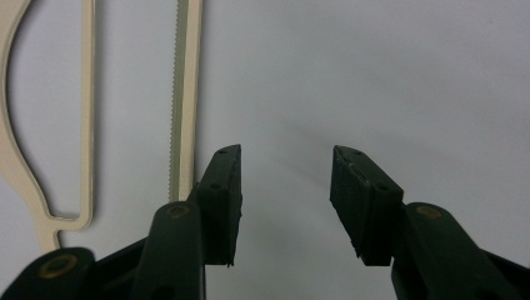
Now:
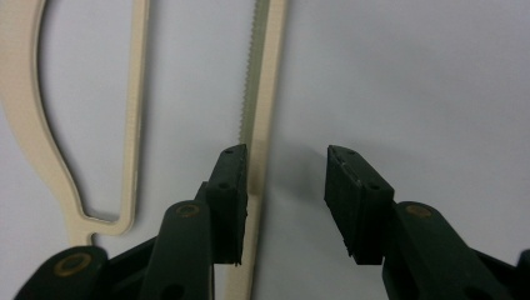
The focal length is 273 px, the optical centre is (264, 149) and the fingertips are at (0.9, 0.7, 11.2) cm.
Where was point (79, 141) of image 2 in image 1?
[34, 133]
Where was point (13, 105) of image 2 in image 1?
out of view
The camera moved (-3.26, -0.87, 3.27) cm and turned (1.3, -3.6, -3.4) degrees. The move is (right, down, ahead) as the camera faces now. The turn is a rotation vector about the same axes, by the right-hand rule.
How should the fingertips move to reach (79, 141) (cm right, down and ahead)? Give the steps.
In image 1: (34, 133)
Lens distortion: small, but the parallax is too slight for a reliable depth
Depth by eye: about 11.5 cm
Right of the camera = (x - centre x) * depth / focal length = (79 - 264) * 11.5 / 273 = -7.8 cm
Down from the camera = (y - centre y) * depth / focal length = (141 - 149) * 11.5 / 273 = -0.3 cm
From the fingertips = (right, down, depth) - fingertips = (-7.8, -0.3, 11.5) - (0.9, 0.7, 11.2) = (-8.7, -1.0, 0.3) cm
Is that point where the fingertips would close? no
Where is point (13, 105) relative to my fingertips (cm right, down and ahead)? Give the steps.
In image 1: out of view, so can't triangulate
Depth by eye: about 11.0 cm
Right of the camera = (x - centre x) * depth / focal length = (13 - 264) * 11.0 / 273 = -10.1 cm
Down from the camera = (y - centre y) * depth / focal length = (105 - 149) * 11.0 / 273 = -1.8 cm
From the fingertips = (right, down, depth) - fingertips = (-10.1, -1.8, 11.0) - (0.9, 0.7, 11.2) = (-11.0, -2.5, -0.2) cm
Is that point where the fingertips would close? no
